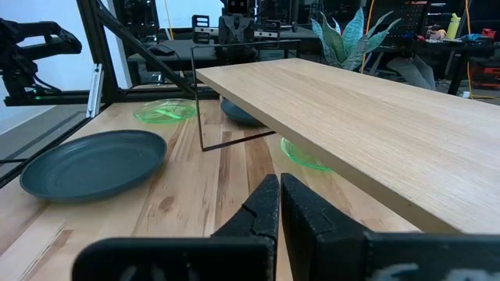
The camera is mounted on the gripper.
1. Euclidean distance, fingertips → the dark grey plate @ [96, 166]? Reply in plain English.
The dark grey plate @ [96, 166] is 40 cm away.
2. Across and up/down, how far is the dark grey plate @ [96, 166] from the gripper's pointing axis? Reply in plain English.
To center the dark grey plate @ [96, 166] on the tool axis, the gripper moves 27 cm left and 13 cm down.
